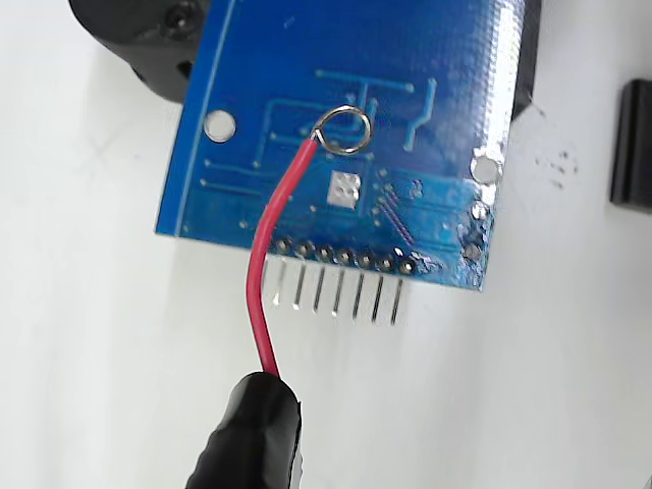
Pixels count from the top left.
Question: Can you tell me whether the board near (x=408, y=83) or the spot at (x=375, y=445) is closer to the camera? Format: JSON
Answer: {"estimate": "board near (x=408, y=83)"}

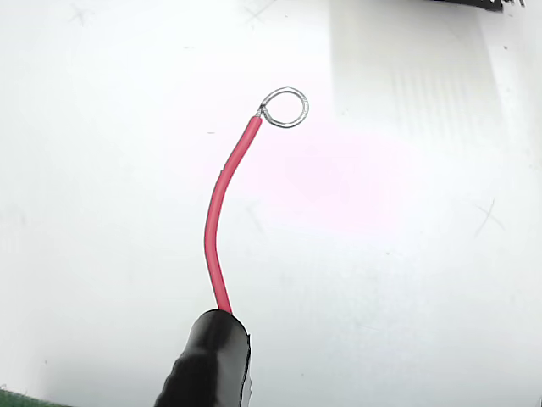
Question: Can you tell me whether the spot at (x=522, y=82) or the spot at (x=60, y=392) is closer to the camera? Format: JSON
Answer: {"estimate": "spot at (x=60, y=392)"}

